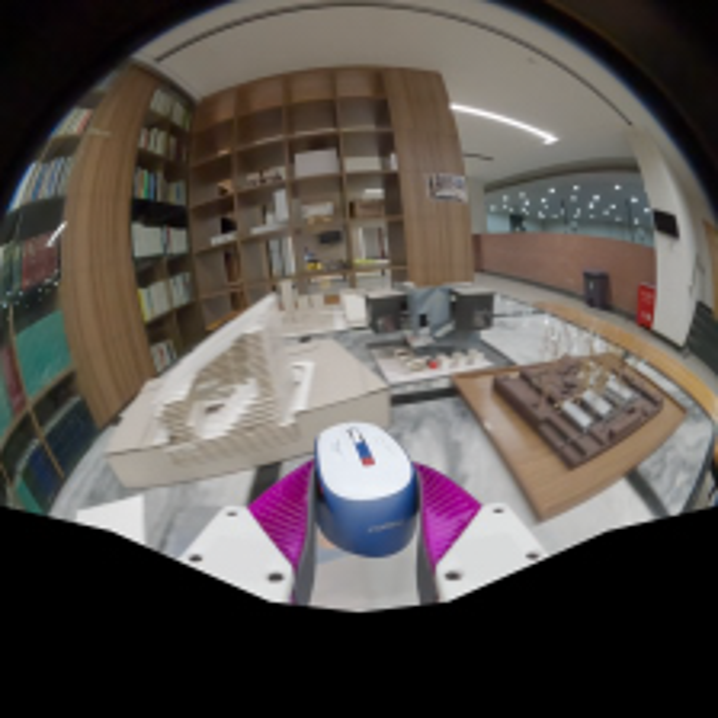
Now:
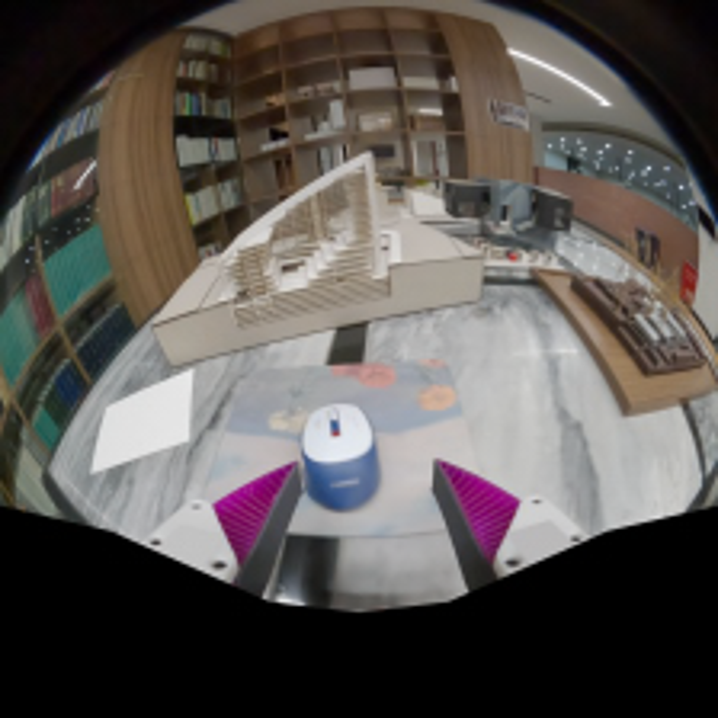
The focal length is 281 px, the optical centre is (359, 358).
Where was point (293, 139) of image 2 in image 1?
[239, 233]
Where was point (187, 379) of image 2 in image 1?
[138, 505]
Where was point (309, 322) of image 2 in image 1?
[231, 463]
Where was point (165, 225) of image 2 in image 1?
[119, 321]
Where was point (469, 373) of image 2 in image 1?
hidden
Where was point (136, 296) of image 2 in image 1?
[95, 392]
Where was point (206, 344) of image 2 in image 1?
[150, 476]
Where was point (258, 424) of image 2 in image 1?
hidden
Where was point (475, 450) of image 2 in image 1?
[365, 581]
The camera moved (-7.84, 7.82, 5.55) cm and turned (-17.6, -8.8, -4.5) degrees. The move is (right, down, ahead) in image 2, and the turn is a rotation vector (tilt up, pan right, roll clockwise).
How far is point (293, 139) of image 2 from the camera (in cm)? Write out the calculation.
Same point in image 1: (239, 233)
Lens distortion: too large to triangulate
Estimated depth ≈ 198.8 cm
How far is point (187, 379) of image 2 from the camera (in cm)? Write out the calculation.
Same point in image 1: (138, 505)
Lens distortion: too large to triangulate
Estimated depth ≈ 36.5 cm
